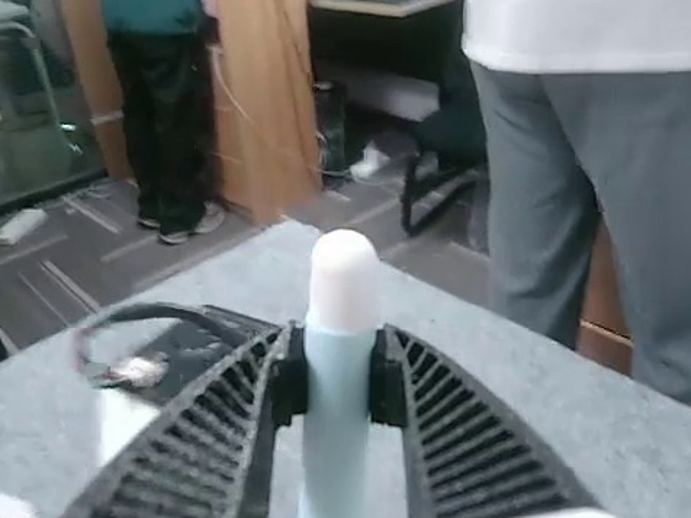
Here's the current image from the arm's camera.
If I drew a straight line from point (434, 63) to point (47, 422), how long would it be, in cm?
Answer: 182.9 cm
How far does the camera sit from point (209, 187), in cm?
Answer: 207.6 cm
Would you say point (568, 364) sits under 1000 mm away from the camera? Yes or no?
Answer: yes
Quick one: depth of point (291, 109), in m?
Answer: 1.942 m
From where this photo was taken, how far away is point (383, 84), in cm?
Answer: 225.8 cm
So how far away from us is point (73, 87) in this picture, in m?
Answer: 2.092 m
